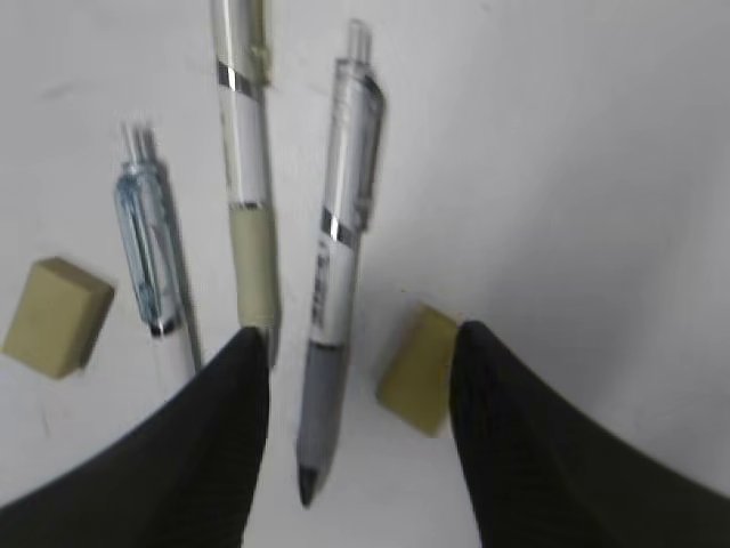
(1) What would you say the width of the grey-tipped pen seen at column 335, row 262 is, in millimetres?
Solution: Roughly 13 mm.
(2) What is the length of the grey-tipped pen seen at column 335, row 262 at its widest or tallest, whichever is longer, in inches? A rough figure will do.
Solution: Approximately 6 in.
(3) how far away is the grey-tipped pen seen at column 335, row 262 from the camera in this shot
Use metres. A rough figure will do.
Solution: About 0.17 m.
